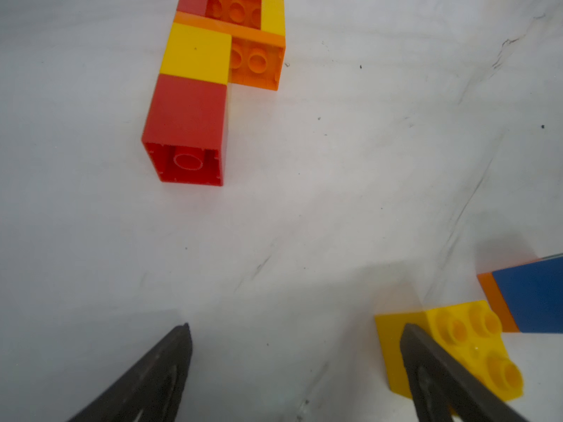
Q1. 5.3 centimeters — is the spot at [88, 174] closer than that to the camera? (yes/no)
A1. no

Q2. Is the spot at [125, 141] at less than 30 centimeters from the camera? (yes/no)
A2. yes

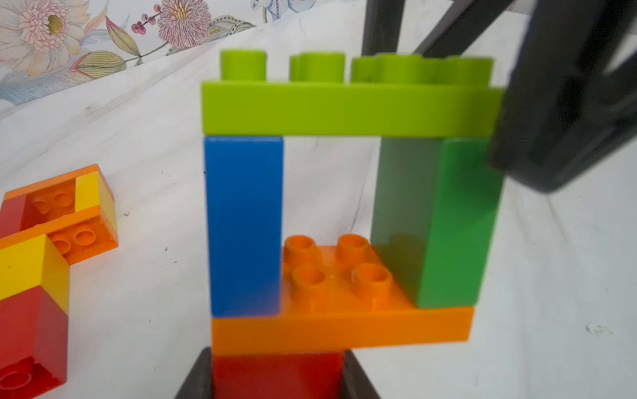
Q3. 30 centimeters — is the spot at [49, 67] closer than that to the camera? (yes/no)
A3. no

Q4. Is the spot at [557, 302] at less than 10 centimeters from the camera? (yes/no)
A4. no

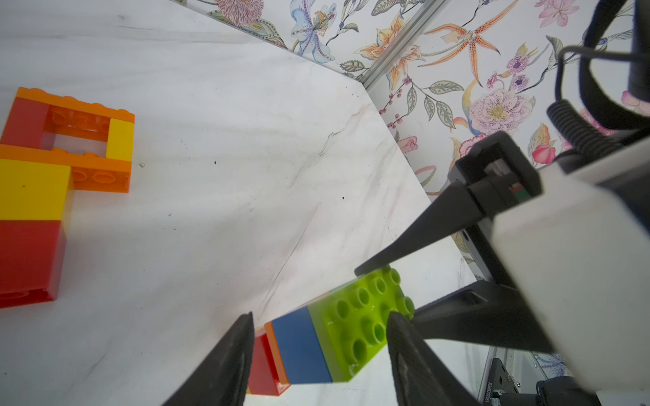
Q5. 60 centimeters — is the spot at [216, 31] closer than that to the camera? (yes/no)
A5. yes

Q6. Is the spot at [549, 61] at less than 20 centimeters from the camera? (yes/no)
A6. no

